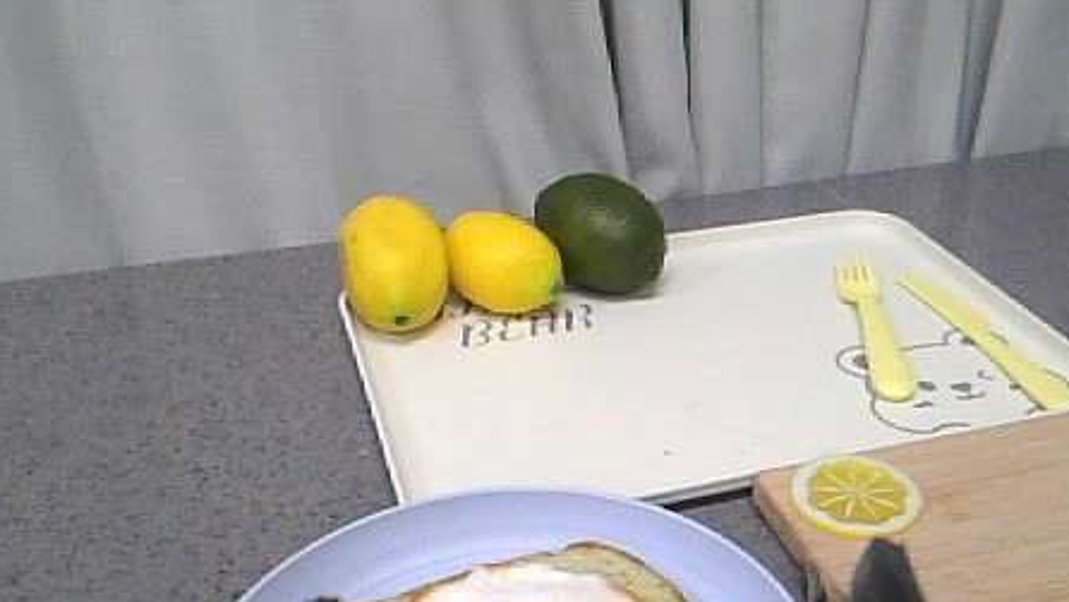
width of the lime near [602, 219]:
61mm
